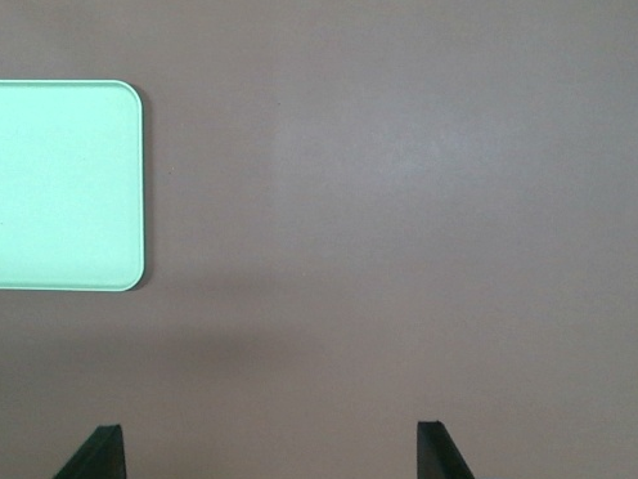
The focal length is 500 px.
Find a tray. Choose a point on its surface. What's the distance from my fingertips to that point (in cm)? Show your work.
Where the fingertips would meet: pixel (271, 430), depth ≈ 16.4 cm
Tray: pixel (16, 175), depth ≈ 63.7 cm
Forward = object depth - fingertip depth = 63.7 - 16.4 = 47.3 cm
Right of the fingertips ≈ -36.1 cm
Down from the fingertips ≈ -15.5 cm
Distance = sqrt(forward^2 + right^2 + down^2) = sqrt(47.3^2 + (-36.1)^2 + (-15.5)^2) = 61.5 cm
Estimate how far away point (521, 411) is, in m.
0.647
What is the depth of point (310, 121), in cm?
62.1
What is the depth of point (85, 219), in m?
0.640
